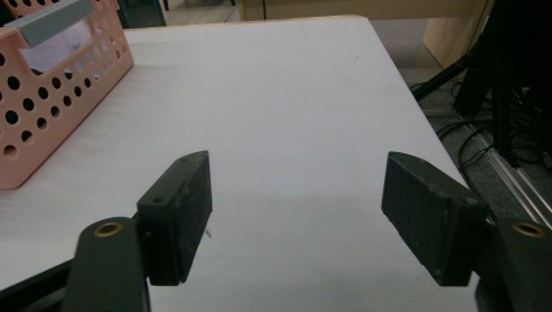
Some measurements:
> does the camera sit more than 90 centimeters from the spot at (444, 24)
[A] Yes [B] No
A
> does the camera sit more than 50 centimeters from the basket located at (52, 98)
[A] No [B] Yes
A
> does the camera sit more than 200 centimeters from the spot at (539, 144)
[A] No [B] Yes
A
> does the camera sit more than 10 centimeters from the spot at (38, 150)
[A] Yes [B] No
A
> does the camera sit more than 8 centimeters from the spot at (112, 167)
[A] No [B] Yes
B
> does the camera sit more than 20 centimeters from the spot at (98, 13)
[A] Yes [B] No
A
